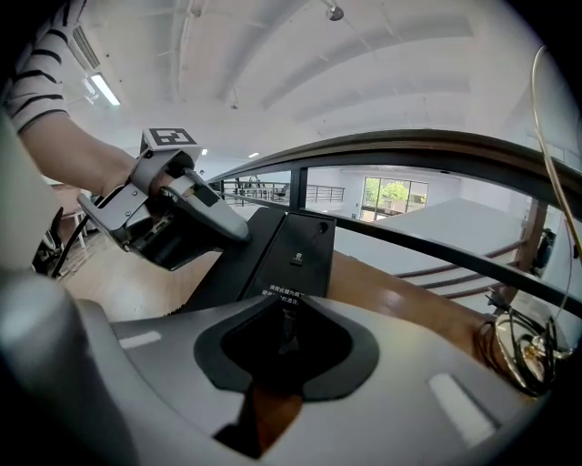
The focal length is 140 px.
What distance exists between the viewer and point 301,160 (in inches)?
17.36

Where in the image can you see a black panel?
(296, 250)

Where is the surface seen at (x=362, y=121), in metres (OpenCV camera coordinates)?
(2.597, -3.832, 3.753)

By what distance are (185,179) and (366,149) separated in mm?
349

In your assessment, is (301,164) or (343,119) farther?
(343,119)

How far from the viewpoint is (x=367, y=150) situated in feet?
0.871

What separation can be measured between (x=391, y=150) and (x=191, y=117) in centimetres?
523.6

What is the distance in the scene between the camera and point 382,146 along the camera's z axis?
235 millimetres

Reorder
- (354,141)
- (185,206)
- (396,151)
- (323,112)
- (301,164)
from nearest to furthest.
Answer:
(185,206)
(396,151)
(354,141)
(301,164)
(323,112)

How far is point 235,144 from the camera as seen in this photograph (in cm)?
403.1

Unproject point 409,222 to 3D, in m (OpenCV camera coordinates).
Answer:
(1.350, -0.086, 1.243)

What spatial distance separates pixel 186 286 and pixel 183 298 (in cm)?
3.5

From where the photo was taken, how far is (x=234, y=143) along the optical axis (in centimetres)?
398.1

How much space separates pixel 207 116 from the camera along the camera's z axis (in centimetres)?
313.5

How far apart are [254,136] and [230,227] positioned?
5.258 metres

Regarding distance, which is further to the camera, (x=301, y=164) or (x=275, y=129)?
(x=275, y=129)

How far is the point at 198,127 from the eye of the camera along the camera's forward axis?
3183 mm

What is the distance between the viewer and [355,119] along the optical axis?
3766 mm
